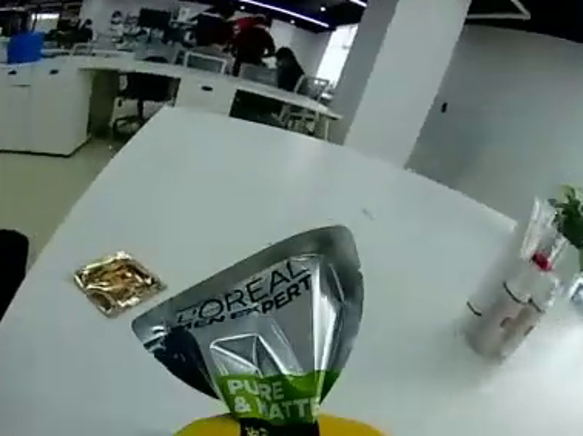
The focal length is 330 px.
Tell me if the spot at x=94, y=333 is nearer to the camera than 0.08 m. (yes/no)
No.
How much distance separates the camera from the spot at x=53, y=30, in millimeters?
The camera is 3287 mm from the spot at x=53, y=30.
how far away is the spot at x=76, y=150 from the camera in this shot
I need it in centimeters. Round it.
Somewhere near 216 cm.
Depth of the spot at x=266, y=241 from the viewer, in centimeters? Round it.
37 cm or so.
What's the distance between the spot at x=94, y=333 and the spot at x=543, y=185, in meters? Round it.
Close to 2.96 m.
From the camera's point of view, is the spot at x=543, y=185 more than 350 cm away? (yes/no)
No.
